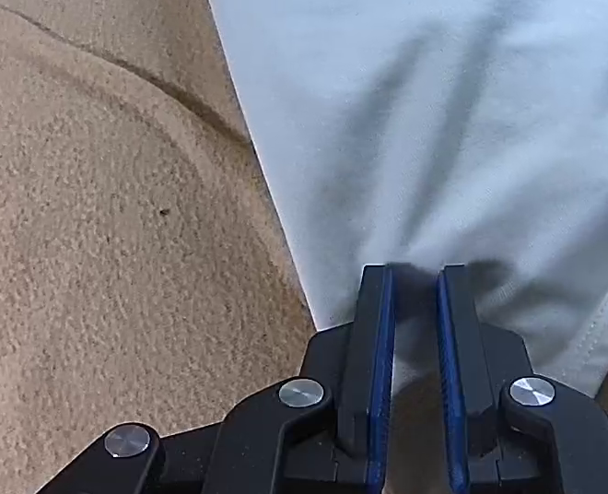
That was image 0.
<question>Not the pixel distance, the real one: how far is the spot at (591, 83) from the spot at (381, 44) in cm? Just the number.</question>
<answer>6.1</answer>
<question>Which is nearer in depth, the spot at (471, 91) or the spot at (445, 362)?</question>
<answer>spot at (445, 362)</answer>
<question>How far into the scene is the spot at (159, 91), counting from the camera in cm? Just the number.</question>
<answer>14.8</answer>
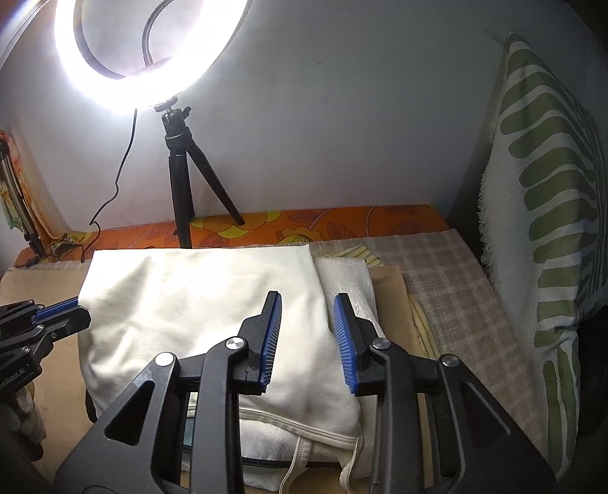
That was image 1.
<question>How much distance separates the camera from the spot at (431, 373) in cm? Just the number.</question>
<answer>6.2</answer>
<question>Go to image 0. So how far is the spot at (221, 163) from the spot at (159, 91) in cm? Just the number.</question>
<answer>2.8</answer>
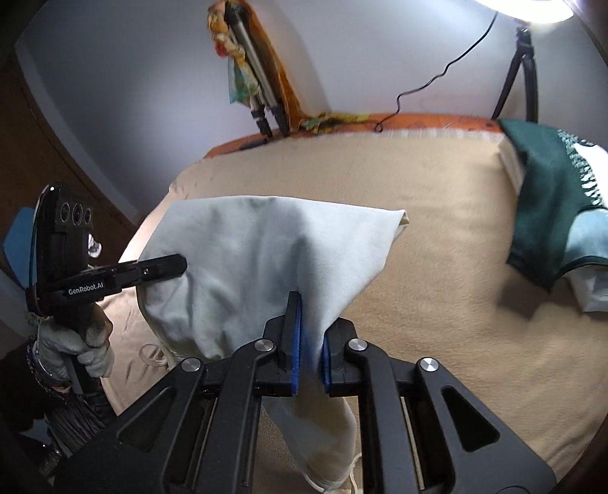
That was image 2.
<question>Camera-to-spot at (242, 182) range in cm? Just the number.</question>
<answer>38.2</answer>
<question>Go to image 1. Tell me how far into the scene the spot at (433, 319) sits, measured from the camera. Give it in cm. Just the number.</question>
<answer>24.3</answer>
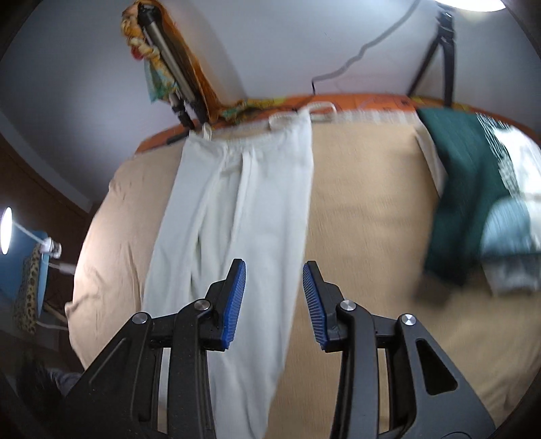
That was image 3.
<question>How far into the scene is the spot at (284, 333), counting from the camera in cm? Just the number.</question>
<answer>16.9</answer>
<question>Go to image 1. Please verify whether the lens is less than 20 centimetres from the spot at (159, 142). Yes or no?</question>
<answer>no</answer>
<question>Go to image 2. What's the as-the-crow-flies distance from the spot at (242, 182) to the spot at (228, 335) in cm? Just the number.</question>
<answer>28.7</answer>
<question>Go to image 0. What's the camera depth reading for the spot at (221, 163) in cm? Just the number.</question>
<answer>14.4</answer>
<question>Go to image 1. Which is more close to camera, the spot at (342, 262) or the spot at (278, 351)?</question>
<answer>spot at (278, 351)</answer>
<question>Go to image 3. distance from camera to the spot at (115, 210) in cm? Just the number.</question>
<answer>37.7</answer>
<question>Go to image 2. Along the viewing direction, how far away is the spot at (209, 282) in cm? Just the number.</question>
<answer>17.8</answer>
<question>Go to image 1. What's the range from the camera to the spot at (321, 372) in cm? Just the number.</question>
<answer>13.4</answer>
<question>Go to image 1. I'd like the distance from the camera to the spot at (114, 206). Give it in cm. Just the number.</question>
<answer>31.6</answer>
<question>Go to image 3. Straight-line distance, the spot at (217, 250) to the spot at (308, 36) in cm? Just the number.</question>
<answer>36.2</answer>
